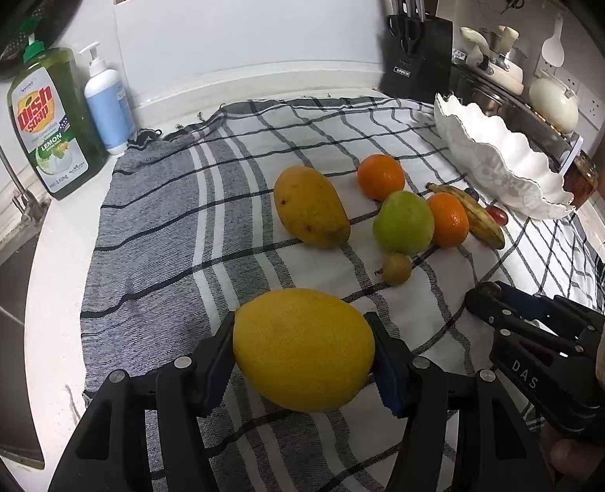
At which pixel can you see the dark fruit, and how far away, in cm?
(488,290), 14.6 cm

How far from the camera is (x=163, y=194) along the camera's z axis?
21.1cm

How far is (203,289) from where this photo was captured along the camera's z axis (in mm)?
156

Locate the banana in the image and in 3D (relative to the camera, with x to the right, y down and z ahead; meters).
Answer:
[477, 219], at (0.171, -0.028, 0.190)

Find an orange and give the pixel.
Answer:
(448, 220)

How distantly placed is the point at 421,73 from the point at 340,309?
508 mm

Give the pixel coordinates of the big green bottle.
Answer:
[54, 121]

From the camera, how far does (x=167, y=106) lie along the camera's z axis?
304 millimetres

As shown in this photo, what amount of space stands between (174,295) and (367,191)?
18.0cm

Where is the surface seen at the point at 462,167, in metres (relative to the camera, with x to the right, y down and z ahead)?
(0.225, -0.113, 0.272)

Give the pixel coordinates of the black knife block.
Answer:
(418, 62)

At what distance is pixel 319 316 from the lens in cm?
8.3

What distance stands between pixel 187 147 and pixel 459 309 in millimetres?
338

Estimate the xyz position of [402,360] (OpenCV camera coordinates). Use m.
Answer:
(0.035, 0.040, 0.072)

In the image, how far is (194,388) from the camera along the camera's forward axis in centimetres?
6.2

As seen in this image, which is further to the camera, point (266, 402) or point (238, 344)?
point (266, 402)

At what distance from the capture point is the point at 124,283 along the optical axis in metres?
0.150

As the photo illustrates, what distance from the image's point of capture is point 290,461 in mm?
95

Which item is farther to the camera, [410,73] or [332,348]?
[410,73]

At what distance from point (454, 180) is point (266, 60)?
0.365 metres

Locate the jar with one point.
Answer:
(582, 180)

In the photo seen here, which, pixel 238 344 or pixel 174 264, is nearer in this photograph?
pixel 238 344

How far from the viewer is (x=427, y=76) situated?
0.357m
